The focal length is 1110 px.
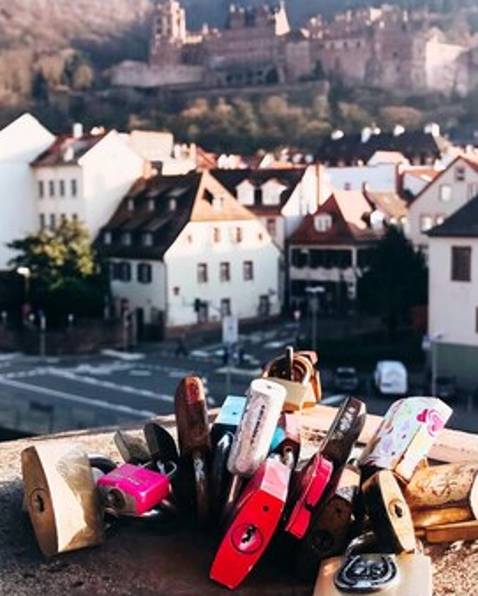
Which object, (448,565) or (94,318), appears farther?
(94,318)

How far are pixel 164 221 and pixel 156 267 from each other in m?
2.11

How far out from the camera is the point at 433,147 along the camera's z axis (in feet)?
211

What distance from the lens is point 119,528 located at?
5.02 meters

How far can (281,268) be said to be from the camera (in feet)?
148

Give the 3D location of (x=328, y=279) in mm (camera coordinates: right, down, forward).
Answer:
(3622, -745, 44533)

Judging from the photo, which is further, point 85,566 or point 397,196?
point 397,196

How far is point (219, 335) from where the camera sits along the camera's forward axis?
40514mm

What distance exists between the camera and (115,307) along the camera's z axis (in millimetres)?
41966

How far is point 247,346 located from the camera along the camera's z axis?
3880 centimetres

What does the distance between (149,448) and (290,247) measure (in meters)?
40.4

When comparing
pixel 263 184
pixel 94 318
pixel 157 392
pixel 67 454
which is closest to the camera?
pixel 67 454

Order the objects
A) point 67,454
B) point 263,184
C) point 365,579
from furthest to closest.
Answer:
1. point 263,184
2. point 67,454
3. point 365,579

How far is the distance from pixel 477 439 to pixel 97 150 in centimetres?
3813

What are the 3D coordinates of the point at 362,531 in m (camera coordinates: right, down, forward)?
(0.50, 0.95, 4.47)

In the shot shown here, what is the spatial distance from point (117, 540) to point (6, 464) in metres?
1.77

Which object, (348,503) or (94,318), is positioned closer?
(348,503)

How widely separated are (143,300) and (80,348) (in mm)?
3363

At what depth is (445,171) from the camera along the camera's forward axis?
129 feet

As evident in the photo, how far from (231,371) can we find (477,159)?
12196 mm

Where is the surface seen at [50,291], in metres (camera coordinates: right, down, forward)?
(-6.61, -0.21, 39.02)

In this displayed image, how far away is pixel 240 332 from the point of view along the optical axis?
4190 centimetres

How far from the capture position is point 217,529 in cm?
500
